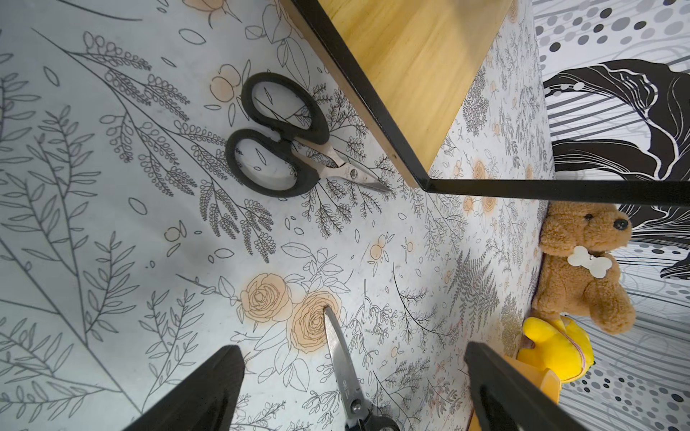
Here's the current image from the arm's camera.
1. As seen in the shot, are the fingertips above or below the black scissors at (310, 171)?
Below.
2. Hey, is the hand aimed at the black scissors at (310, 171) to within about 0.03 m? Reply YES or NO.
NO.
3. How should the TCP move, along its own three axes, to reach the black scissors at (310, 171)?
Left by 0.022 m / up by 0.046 m / forward by 0.075 m.
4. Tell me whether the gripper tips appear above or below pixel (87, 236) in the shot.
Below.
